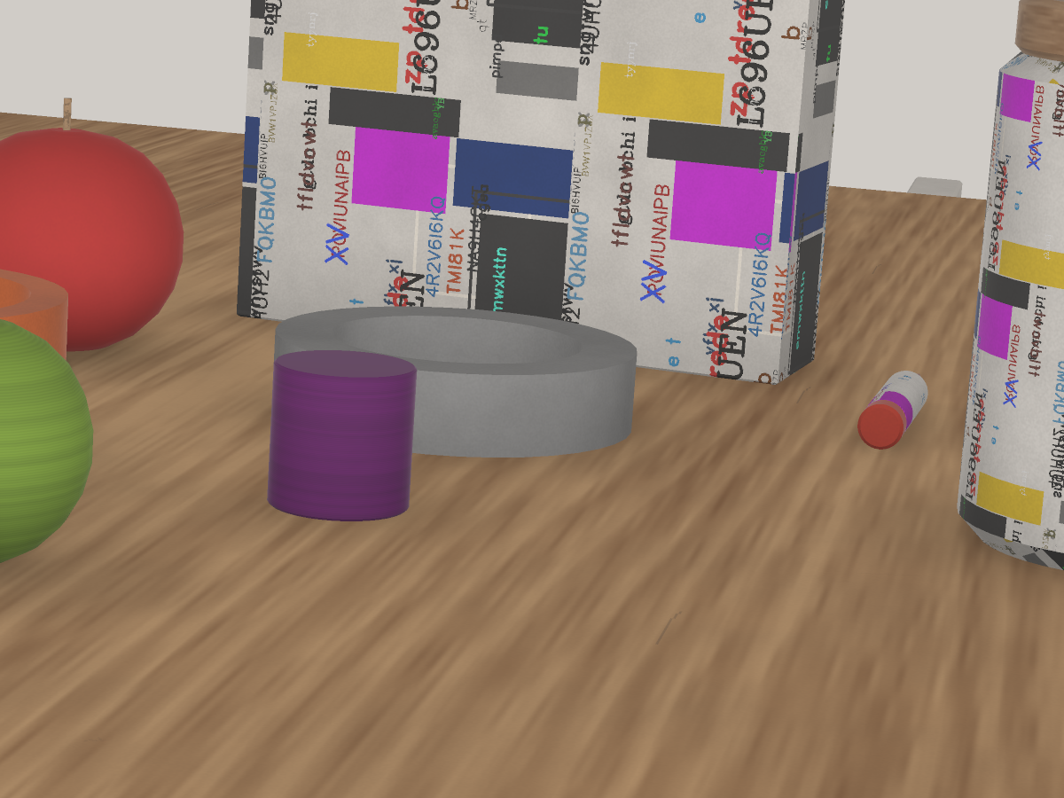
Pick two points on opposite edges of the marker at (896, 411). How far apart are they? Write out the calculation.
Real size ~ 1.3 cm
Edge pixels: (875, 396), (911, 422)
Size in pixels = sqrt((911 - 875)**2 + (422 - 396)**2) = 44 px
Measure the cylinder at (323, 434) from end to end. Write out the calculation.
Real size ~ 3.6 cm
Edge pixels: (271, 432), (412, 439)
Size in pixels = sqrt((412 - 271)**2 + (439 - 432)**2) = 141 px
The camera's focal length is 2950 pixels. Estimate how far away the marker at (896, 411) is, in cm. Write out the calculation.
Distance = focal length * real size / size in pixels = 2950 * 1.3 / 44 = 87.2 cm
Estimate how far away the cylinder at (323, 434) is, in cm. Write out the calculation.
Distance = focal length * real size / size in pixels = 2950 * 3.6 / 141 = 75.3 cm
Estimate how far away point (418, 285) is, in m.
1.01
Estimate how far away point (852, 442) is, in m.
0.89
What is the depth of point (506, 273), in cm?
99.8
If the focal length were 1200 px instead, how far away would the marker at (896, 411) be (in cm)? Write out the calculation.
Distance = focal length * real size / size in pixels = 1200 * 1.3 / 44 = 35.5 cm
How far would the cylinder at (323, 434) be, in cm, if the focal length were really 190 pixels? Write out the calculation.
Distance = focal length * real size / size in pixels = 190 * 3.6 / 141 = 4.9 cm
